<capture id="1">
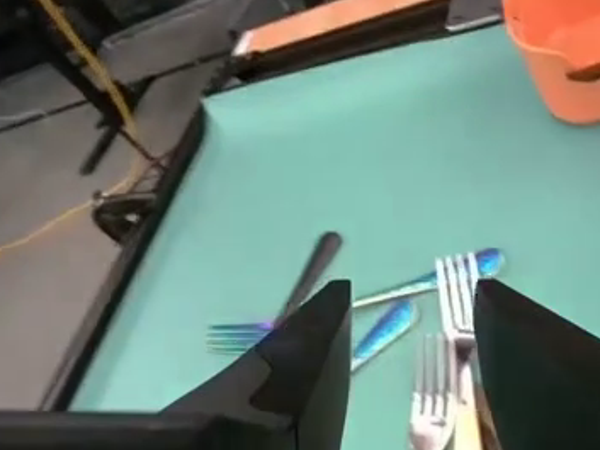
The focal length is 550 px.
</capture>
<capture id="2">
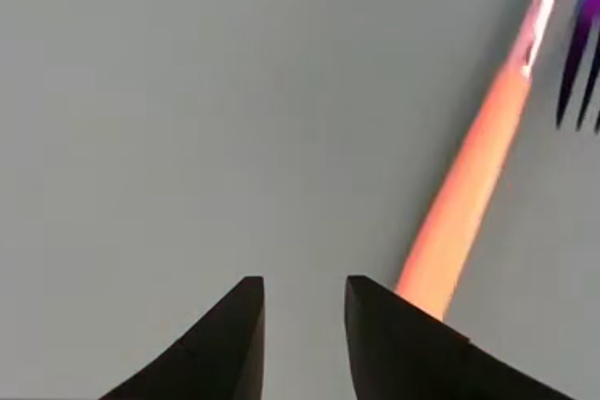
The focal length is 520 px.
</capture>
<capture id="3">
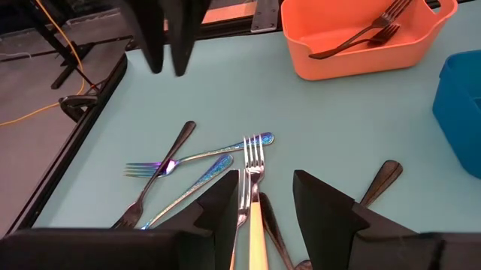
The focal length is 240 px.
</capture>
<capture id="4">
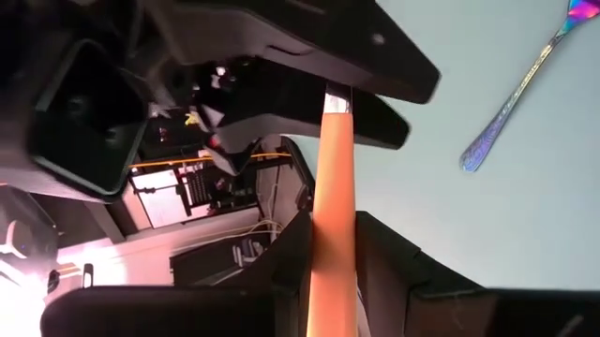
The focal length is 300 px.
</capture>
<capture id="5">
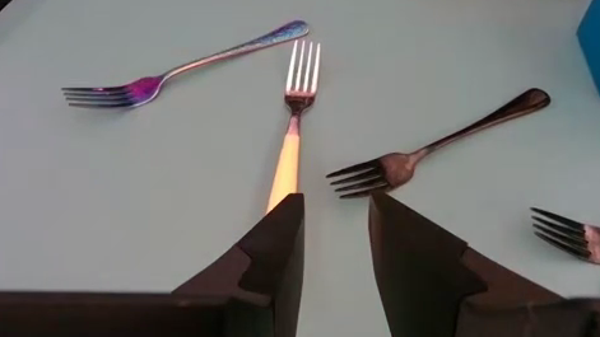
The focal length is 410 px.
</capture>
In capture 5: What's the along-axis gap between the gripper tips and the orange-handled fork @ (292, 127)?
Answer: Approximately 18.5 cm
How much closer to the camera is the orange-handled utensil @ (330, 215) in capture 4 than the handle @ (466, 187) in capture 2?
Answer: 9.2 cm
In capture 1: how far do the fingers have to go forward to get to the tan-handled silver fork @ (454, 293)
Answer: Approximately 20.2 cm
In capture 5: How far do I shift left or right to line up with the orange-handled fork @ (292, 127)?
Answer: Left by 1.4 cm
